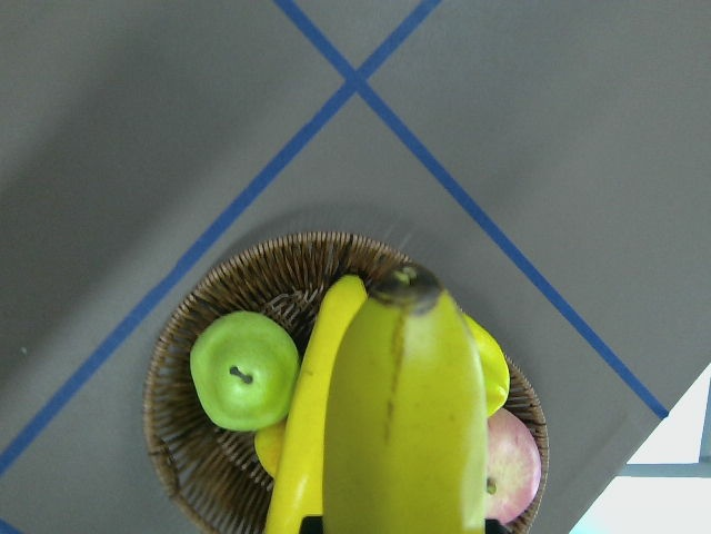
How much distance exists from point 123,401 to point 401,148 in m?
0.27

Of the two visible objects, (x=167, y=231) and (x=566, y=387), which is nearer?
(x=167, y=231)

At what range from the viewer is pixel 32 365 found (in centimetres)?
34.8

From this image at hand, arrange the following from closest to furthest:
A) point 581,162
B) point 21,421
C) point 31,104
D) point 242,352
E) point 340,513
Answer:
point 340,513
point 242,352
point 31,104
point 21,421
point 581,162

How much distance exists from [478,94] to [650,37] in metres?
0.16

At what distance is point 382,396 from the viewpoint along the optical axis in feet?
0.36

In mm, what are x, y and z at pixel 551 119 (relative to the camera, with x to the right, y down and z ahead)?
(154, -114, 404)

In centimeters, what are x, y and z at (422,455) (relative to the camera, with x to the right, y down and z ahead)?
(1.4, 4.0, 10.8)

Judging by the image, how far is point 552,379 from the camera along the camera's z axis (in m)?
0.43

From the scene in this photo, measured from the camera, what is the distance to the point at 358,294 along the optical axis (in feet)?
1.13

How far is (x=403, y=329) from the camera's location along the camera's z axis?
11.2cm

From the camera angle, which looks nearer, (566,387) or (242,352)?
(242,352)

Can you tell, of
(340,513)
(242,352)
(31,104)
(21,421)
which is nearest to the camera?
(340,513)

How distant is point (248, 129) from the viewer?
0.36 m

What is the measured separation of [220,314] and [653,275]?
0.36 meters

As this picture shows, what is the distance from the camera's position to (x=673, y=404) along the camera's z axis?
1.515ft

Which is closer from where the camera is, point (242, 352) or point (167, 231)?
point (242, 352)

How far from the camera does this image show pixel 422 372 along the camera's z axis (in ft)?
0.36

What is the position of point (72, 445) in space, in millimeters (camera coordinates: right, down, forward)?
(-199, 127, 359)

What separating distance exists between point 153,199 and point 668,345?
0.44 metres

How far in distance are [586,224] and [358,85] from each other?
217 millimetres

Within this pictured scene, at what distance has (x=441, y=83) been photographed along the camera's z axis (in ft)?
1.25

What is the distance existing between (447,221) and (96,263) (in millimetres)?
254
